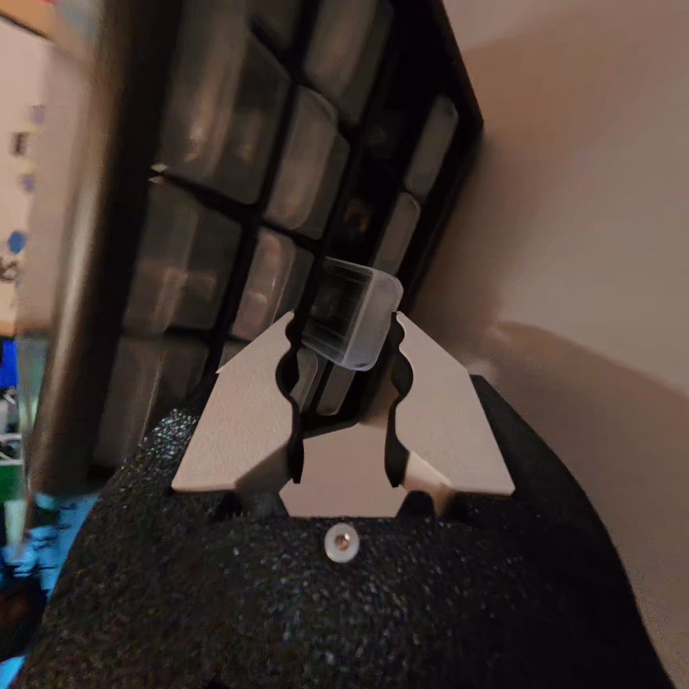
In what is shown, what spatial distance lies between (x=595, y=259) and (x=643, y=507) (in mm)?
143

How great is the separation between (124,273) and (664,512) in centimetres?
27.4

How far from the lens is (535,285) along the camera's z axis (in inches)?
7.69

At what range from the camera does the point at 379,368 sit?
0.251m

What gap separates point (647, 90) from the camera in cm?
16.7

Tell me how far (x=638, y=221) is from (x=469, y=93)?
0.128 metres

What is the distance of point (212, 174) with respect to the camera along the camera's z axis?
4.28 inches

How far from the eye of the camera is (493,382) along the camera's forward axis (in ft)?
0.681

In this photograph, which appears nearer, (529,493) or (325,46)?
(529,493)

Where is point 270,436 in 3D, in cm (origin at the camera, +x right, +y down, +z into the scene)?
(-1.9, 2.3, 7.3)

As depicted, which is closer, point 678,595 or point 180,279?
point 180,279

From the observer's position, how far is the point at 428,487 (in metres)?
0.066

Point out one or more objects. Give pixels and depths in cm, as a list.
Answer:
- beige wall (559, 186): 19.0 cm
- black cabinet (464, 141): 21.0 cm

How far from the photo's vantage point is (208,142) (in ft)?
0.319

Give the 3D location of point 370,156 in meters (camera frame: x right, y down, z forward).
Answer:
(0.015, -0.108, 0.166)

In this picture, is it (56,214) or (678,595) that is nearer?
(56,214)

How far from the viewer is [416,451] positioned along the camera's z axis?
0.069 m

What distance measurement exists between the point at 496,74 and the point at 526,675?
0.318 meters
